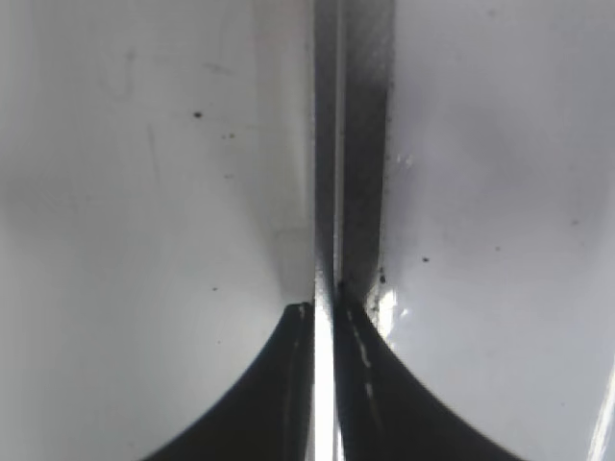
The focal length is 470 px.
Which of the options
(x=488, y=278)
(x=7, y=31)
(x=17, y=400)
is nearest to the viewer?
(x=7, y=31)

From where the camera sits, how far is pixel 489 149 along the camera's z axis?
11.4 cm

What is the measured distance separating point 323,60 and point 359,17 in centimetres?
1.2

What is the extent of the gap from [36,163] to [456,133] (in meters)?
0.104

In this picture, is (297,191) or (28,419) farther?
(28,419)

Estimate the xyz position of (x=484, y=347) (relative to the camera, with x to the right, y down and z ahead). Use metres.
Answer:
(0.050, 0.037, 0.133)

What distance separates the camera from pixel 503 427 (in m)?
0.144

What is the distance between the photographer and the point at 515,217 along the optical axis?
12.0cm

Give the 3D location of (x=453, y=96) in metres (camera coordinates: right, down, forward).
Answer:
(0.034, -0.027, 0.109)

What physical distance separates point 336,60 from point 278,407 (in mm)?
73

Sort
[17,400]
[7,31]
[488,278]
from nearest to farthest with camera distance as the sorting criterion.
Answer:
[7,31] < [488,278] < [17,400]

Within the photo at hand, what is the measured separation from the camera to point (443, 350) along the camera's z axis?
133mm

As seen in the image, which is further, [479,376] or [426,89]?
[479,376]

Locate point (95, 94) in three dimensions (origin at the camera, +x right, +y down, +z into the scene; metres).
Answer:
(-0.050, -0.029, 0.113)

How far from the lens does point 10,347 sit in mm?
136

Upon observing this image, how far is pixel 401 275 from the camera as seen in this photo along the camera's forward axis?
124 mm

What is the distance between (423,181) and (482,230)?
0.021m

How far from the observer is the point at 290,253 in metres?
0.125

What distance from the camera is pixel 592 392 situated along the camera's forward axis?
14.0cm

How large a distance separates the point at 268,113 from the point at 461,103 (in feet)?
0.148

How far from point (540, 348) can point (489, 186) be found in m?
0.052

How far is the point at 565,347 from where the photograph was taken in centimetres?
13.5

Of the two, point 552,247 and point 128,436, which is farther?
point 128,436
